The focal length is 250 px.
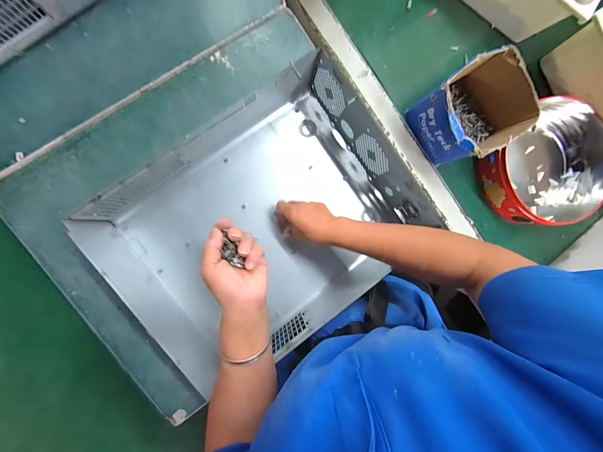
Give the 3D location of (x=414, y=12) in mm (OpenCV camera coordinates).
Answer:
(221, -419, 498)

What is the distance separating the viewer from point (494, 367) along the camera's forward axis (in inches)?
7.35

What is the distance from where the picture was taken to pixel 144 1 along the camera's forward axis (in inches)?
16.66

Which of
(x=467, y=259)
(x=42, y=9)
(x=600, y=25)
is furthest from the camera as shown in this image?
(x=600, y=25)

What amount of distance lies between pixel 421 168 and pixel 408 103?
131 millimetres

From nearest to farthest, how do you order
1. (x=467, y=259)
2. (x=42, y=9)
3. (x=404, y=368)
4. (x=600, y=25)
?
(x=404, y=368)
(x=467, y=259)
(x=42, y=9)
(x=600, y=25)

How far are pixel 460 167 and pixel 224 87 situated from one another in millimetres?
487

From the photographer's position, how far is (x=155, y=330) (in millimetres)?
337

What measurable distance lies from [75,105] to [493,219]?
0.807m

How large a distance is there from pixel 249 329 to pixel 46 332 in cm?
139.2

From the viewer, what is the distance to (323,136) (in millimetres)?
475

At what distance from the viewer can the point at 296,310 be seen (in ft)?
1.498

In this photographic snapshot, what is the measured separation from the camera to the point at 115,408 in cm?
123.4

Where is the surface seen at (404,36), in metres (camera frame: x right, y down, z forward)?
(0.204, -0.374, 0.501)

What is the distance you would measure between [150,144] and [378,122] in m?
0.415

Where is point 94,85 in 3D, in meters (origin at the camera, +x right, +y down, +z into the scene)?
(-0.337, -0.229, 0.412)

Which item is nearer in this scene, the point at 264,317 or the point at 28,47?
the point at 264,317

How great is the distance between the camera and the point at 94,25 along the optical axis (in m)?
0.412

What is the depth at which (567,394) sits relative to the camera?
154 millimetres

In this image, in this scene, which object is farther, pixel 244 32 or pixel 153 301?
pixel 244 32

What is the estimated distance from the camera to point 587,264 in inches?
19.57

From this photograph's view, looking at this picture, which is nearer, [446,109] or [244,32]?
[446,109]

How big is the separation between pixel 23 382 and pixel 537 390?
1.681 m
